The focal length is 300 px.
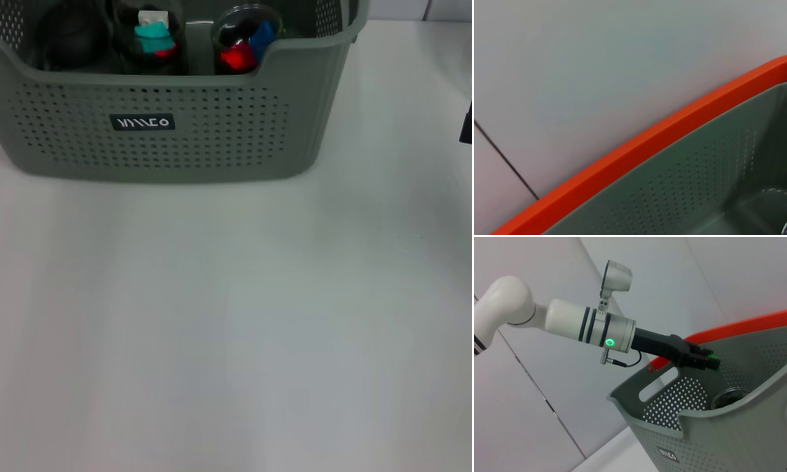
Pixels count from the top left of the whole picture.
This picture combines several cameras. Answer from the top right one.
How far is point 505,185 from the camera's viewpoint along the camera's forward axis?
228 millimetres

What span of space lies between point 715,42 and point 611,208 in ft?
0.521

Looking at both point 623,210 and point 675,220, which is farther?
point 675,220

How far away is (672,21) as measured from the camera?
21.1 cm

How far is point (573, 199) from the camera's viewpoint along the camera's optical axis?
21.3 centimetres

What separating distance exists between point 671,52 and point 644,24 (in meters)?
0.036

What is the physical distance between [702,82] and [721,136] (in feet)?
0.175

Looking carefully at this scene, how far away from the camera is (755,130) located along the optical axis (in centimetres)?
29.4

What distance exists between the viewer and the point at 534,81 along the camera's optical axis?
19.1 centimetres

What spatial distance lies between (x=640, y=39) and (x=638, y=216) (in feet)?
0.536

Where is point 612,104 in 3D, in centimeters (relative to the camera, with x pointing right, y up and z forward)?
(-1.2, 1.1, 23.1)

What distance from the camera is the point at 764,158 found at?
33.0 centimetres

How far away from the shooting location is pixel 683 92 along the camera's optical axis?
0.260 metres

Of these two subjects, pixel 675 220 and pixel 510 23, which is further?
pixel 675 220

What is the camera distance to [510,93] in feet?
0.618

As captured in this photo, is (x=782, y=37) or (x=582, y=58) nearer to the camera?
(x=582, y=58)

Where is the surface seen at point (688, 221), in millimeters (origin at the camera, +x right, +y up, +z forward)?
(70, -118, 344)
